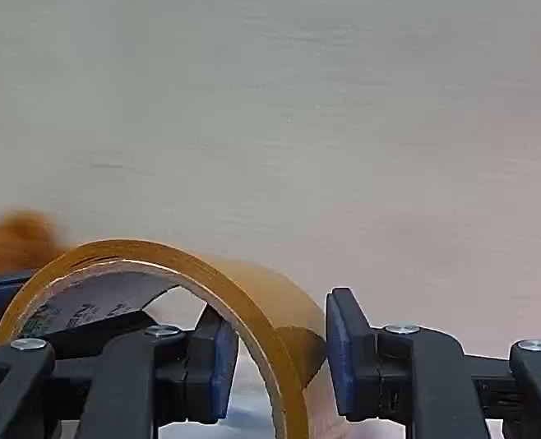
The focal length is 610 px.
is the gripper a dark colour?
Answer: yes, it's dark, close to black.
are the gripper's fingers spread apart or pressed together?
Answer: spread apart
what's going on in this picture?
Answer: a roll of brown packing tape sits at a robot gripper's dark fingers, with a blurry pale surface behind it.
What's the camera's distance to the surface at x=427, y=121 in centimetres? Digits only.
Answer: 40.0
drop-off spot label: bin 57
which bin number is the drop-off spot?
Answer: the drop-off spot is bin 57.
